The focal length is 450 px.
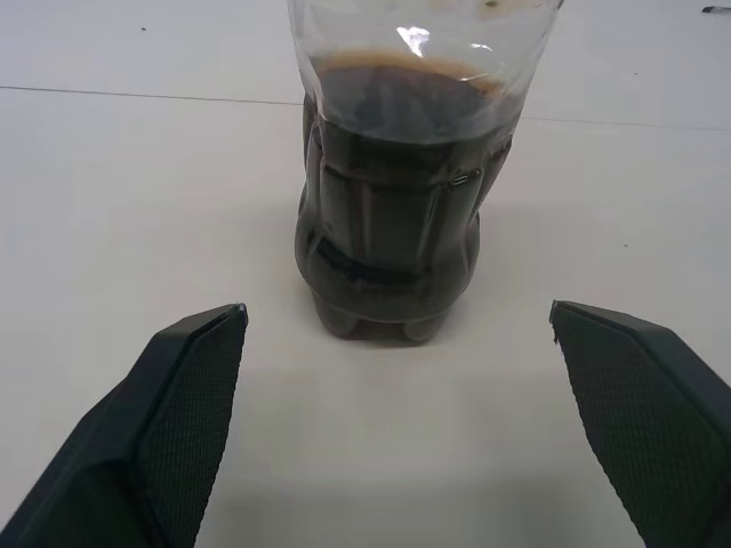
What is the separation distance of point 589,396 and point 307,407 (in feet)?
0.259

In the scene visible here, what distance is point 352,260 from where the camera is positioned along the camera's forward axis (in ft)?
0.425

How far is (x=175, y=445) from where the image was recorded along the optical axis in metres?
0.066

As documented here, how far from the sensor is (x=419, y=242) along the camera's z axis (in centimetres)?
12.0

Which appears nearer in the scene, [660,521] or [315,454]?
[660,521]

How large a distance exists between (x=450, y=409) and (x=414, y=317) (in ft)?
0.099

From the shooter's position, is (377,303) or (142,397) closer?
(142,397)

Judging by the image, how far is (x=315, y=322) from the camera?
0.160 metres

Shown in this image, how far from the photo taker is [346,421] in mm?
134

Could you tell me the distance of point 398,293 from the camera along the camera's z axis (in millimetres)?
131

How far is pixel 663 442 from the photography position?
67 mm

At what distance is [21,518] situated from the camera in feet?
0.174

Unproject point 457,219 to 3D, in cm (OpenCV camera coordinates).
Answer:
(2.3, -1.5, 11.8)

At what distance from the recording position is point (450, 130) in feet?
0.321

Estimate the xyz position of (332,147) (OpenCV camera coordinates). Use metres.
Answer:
(-0.008, -0.029, 0.104)

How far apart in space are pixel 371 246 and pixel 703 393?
78 mm

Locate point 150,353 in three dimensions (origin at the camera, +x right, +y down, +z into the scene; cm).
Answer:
(-3.4, 1.2, 7.1)

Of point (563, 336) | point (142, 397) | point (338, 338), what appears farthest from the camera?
point (338, 338)

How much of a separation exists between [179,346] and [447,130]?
0.068 m

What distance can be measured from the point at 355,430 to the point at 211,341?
6.6 centimetres

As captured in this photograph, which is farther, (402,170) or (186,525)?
(402,170)

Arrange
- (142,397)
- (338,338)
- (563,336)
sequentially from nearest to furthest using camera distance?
1. (142,397)
2. (563,336)
3. (338,338)
